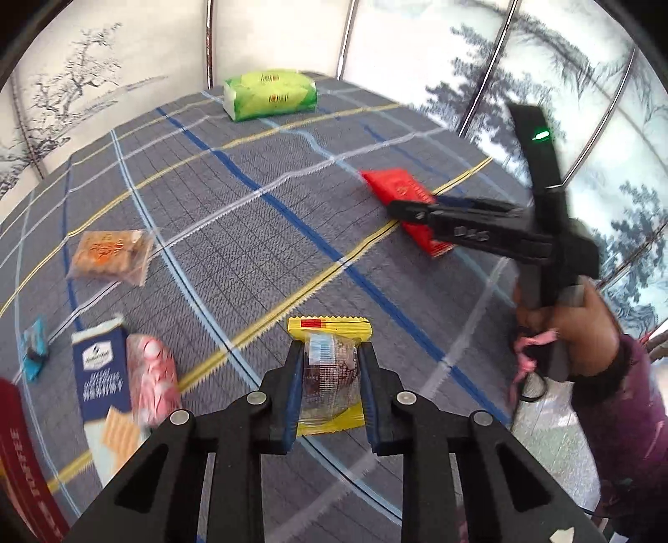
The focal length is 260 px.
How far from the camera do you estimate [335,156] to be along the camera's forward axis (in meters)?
0.279

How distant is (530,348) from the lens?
0.524 ft

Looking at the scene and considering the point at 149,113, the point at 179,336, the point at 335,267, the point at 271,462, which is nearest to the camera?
the point at 271,462

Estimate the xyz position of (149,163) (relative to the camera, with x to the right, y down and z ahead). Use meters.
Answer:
(-0.232, -0.153, 0.237)

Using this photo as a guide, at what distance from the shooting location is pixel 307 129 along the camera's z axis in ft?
1.019

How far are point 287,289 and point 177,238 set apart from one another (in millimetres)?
108

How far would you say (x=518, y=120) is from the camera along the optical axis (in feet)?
0.324

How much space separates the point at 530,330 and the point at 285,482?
20.7 cm

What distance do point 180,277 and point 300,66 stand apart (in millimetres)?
811

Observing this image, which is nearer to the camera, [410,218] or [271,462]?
[271,462]

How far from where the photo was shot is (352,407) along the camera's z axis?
0.391ft

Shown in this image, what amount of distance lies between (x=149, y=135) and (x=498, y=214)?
463 mm

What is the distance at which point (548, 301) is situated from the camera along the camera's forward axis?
14.4 centimetres

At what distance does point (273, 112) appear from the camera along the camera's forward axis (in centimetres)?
31.6

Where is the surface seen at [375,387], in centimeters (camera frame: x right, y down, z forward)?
(1.5, 3.6, 8.3)

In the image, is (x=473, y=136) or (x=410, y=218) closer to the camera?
(x=410, y=218)

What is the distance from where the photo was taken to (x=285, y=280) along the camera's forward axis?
183 millimetres

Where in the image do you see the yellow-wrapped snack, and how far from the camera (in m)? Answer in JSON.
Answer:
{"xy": [330, 368], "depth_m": 0.112}
